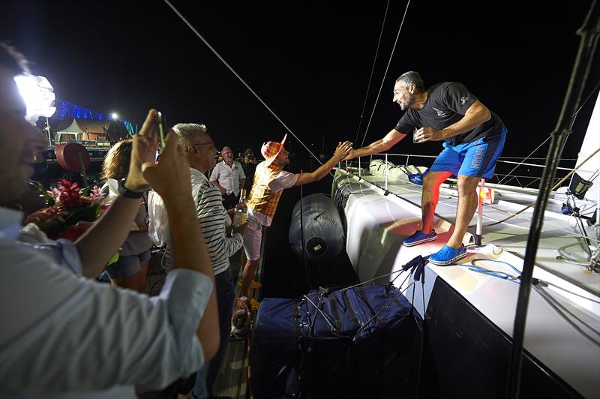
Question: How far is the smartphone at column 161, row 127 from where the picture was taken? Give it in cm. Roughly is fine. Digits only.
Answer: 90

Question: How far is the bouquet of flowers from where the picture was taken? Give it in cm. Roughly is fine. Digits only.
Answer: 143

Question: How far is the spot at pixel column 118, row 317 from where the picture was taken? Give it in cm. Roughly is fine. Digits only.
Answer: 64

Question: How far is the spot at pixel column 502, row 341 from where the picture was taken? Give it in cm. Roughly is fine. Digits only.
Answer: 120

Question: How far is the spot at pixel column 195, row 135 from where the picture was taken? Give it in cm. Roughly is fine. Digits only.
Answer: 152

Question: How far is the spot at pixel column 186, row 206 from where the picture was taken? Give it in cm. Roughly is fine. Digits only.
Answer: 81

